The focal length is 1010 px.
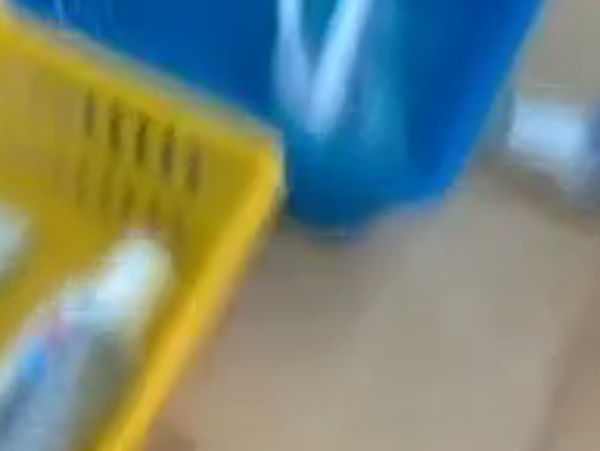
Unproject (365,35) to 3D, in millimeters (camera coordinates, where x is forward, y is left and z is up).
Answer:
(270, -15, 47)

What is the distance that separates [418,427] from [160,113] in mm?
108

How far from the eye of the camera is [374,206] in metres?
0.25

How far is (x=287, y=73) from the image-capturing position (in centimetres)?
27.1

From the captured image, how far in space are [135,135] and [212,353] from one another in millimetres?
65

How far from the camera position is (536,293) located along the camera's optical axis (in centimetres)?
29.2

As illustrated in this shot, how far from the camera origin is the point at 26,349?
0.796 ft

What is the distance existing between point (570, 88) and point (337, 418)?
12.6 cm

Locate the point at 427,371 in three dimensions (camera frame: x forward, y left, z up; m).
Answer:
(0.277, -0.033, -0.039)

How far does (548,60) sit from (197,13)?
0.346 feet

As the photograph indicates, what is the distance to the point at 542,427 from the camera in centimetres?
27.6

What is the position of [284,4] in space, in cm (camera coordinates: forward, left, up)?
(27.8, 0.6, 5.7)

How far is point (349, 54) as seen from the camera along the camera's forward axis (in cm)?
26.6

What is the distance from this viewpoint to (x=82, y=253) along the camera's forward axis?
0.27 metres

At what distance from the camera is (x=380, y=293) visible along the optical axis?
0.931 ft

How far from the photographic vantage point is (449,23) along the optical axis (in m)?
0.32

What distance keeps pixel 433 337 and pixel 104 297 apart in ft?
0.30

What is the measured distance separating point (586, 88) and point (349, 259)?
3.64 inches
